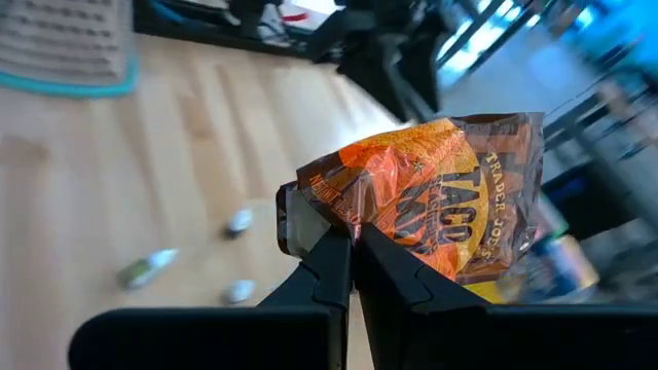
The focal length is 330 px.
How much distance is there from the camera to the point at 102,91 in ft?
1.263

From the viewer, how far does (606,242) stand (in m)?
2.846

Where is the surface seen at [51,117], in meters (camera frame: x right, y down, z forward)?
(-0.290, -0.069, 0.349)

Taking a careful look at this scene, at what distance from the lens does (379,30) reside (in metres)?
0.280

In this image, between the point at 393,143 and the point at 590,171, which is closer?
the point at 393,143

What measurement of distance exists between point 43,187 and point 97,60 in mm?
147

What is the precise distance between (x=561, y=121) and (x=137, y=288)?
3243mm

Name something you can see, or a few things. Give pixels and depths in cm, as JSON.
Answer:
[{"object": "packet", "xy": [442, 195], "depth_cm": 13.0}]

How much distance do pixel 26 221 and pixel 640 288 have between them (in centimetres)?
384.9

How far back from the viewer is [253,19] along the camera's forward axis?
1.758ft

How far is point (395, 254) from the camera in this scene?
0.081 m

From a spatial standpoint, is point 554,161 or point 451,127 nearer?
point 451,127

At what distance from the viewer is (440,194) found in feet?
0.424

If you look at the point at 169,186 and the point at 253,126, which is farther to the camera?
the point at 253,126

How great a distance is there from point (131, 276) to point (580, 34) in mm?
5198

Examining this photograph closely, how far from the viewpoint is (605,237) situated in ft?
9.385

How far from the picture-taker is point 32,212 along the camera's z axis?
0.971 ft

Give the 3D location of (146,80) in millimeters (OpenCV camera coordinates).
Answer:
(-237, -134, 436)
